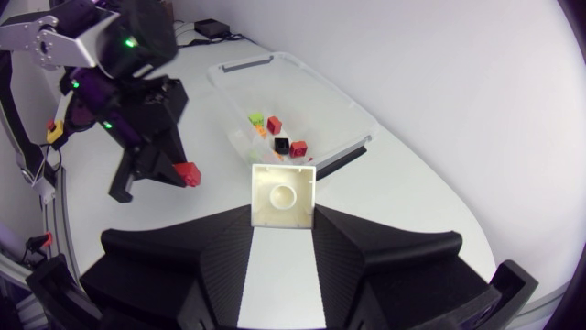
Input: I want to know how far the cream square duplo brick seen at (283, 194) is from the camera. A rough figure will do.
Output: ~10 cm
Input: I want to know how far the spot at (125, 119) is from the camera. A rough figure will do.
Output: ~16 cm
Input: I want to know how far the spot at (199, 162) is from the camera. A rough figure will do.
Output: ~43 cm
Input: I want to know how far the spot at (433, 98) is from the camera. A rough figure will do.
Output: ~43 cm
Input: I want to know how far the spot at (362, 43) is from the camera. A rough figure will do.
Output: ~52 cm
Input: I want to know how far the spot at (409, 97) is from the camera. A rough figure will do.
Output: ~49 cm
Input: Can you tell how far the spot at (211, 38) is from the camera? A rough figure will do.
Output: ~88 cm
Input: Range to the spot at (134, 229)? A rough figure will do.
Output: ~30 cm
